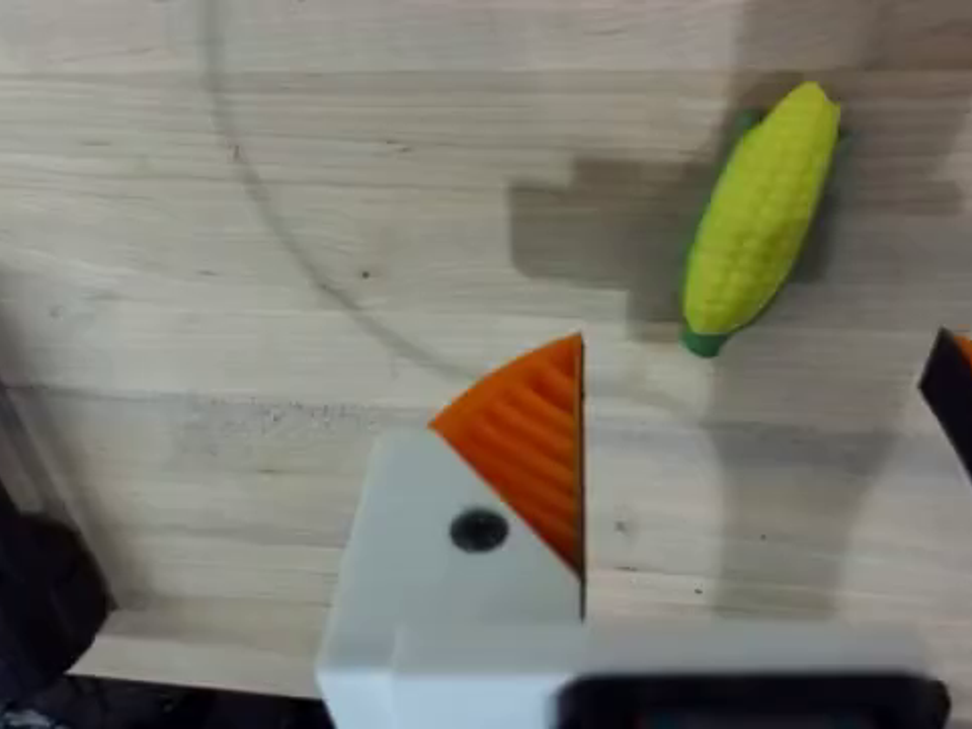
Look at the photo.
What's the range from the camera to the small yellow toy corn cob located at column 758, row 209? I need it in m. roughly 0.209 metres
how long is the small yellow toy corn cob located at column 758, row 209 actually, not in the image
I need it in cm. roughly 9.2 centimetres
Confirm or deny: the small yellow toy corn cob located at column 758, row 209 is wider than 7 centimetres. no
